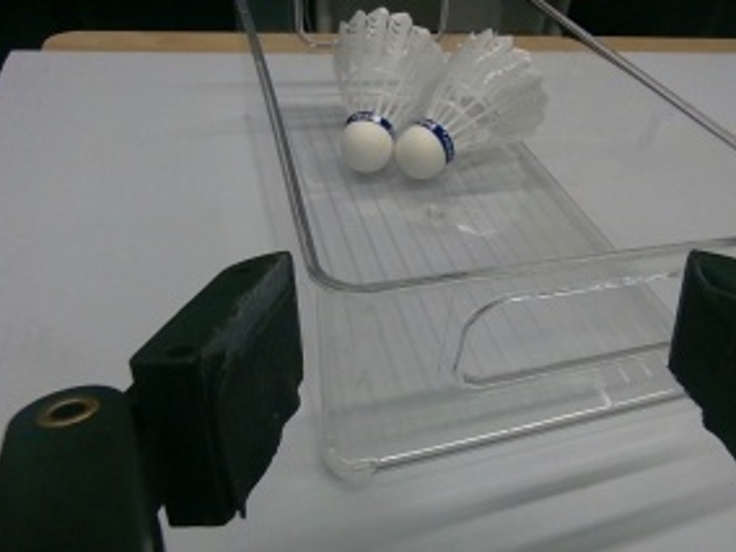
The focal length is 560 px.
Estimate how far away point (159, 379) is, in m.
0.070
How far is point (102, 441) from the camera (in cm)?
6.3
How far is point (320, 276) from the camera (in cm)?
11.4
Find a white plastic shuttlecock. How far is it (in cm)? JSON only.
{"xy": [390, 55], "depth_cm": 28.3}
